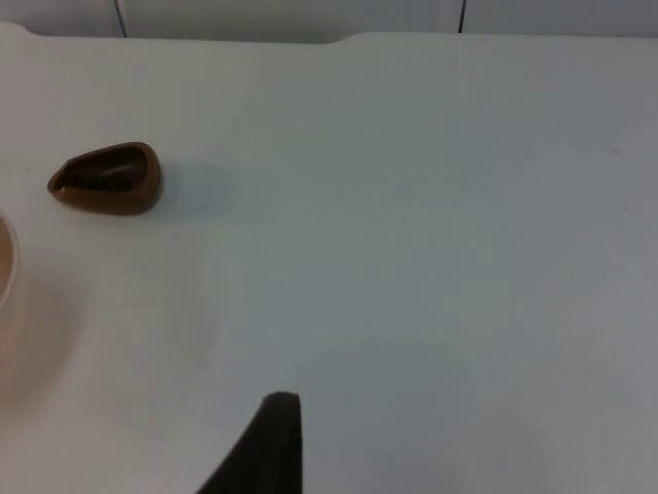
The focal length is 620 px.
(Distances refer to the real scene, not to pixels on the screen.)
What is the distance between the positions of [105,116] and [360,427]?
0.423 m

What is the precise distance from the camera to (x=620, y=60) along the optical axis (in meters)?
0.688

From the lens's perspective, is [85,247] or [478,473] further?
[85,247]

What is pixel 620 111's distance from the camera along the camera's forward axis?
62.9cm

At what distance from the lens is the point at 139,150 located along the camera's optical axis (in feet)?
1.829

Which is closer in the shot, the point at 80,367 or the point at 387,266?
the point at 80,367

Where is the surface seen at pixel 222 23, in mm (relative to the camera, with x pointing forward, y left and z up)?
(740, 123, 284)

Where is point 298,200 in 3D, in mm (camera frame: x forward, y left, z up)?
(556, 26, 58)

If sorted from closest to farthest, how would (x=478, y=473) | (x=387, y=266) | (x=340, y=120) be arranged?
(x=478, y=473)
(x=387, y=266)
(x=340, y=120)

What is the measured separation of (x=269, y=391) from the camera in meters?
0.433

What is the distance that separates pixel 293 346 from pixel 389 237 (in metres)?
0.132

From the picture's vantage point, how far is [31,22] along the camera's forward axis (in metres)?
0.755

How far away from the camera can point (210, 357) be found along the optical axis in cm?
45.2

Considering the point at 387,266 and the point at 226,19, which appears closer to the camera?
the point at 387,266

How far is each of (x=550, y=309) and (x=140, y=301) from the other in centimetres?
31.3

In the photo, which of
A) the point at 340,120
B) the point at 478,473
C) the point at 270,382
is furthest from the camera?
the point at 340,120

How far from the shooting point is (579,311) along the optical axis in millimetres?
472

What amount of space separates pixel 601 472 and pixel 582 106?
38.6 centimetres

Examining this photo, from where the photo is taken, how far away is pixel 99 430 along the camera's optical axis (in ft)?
1.369

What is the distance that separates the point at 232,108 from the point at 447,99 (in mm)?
221

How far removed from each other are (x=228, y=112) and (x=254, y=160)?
0.265 ft

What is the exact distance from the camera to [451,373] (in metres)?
0.440

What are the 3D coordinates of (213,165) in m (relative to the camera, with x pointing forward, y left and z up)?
(0.589, 0.108, 0.094)
